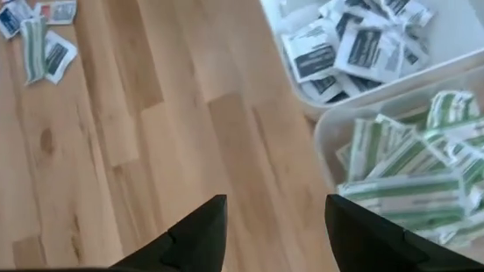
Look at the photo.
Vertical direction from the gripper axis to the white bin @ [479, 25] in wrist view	Up.
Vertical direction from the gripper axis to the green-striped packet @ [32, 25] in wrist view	Up.
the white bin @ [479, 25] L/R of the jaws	Right.
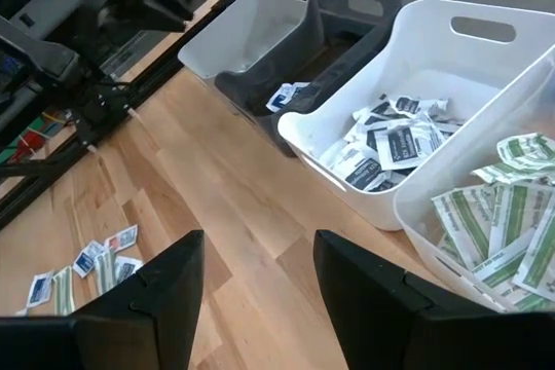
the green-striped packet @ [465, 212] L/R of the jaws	Right.
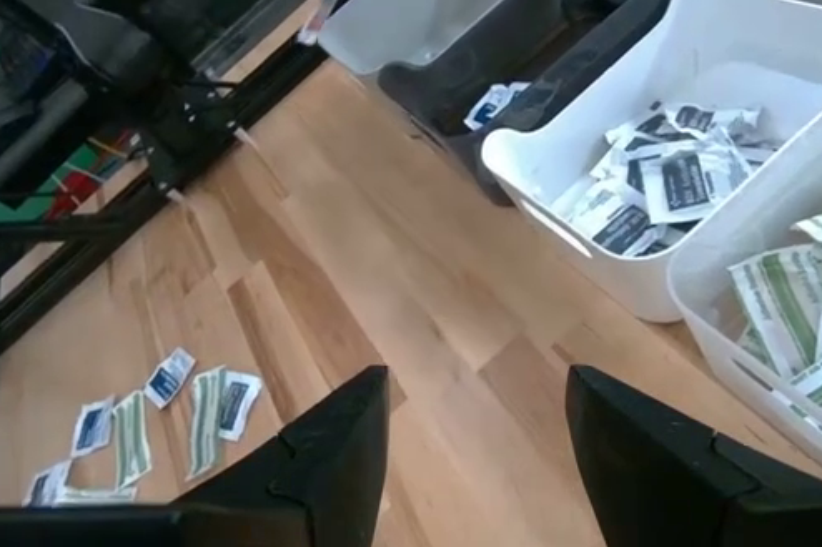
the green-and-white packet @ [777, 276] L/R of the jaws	Right.
